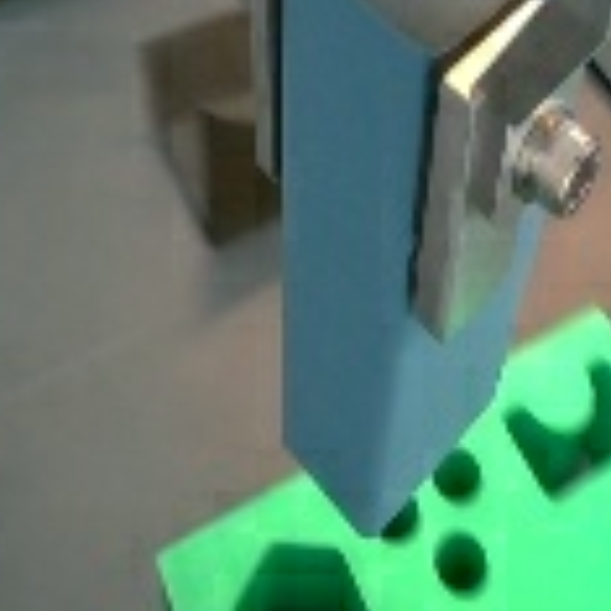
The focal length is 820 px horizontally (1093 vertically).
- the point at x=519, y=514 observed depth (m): 0.338
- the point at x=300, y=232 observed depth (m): 0.152
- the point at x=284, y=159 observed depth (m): 0.147
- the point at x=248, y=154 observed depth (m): 0.444
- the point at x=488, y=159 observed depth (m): 0.113
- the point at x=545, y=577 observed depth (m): 0.324
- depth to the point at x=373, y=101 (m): 0.123
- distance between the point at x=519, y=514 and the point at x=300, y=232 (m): 0.220
